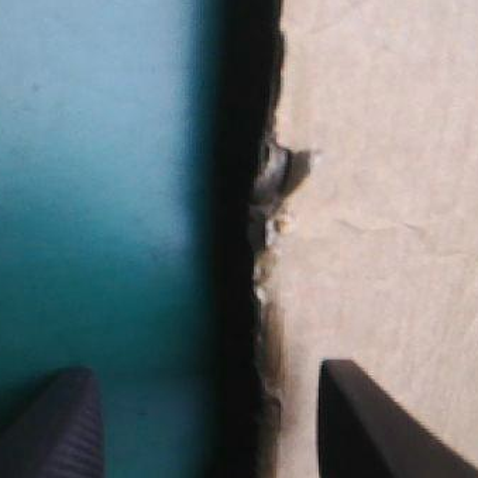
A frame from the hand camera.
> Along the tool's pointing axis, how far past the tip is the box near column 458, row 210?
4.3 cm
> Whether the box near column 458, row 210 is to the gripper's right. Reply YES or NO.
YES
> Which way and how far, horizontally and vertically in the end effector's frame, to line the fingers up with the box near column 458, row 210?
right: 5.6 cm, up: 2.2 cm
